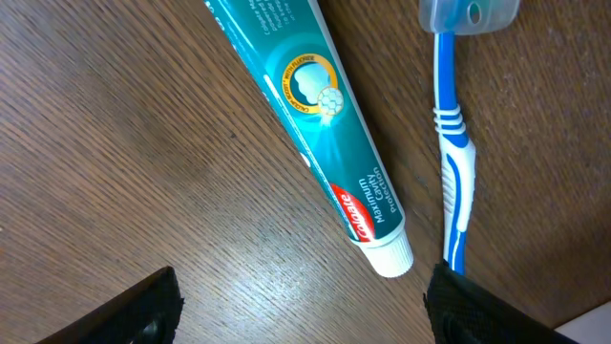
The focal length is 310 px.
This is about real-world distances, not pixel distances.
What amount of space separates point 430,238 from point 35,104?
151 millimetres

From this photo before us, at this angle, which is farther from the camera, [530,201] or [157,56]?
[530,201]

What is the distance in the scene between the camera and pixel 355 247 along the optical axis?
0.434 feet

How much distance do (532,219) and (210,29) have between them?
0.489ft

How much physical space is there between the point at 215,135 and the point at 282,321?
0.097 meters

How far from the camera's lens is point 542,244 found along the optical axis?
143 millimetres

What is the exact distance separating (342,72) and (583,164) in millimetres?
113

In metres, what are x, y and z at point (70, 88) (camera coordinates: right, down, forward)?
(-0.072, -0.026, 0.094)

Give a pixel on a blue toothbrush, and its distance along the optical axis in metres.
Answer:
(456,163), 0.106 metres

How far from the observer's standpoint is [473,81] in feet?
0.347

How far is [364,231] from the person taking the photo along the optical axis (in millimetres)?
102

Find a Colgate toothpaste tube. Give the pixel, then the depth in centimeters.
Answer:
(325,124), 8.7 centimeters

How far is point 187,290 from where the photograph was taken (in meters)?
0.133

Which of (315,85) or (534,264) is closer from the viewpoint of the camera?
(315,85)

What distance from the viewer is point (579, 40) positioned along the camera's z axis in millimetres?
103

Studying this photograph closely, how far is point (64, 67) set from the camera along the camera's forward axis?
0.299 feet

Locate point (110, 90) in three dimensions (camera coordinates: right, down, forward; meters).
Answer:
(-0.061, -0.025, 0.095)

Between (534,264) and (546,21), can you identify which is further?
(534,264)

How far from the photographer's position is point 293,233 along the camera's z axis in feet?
0.413
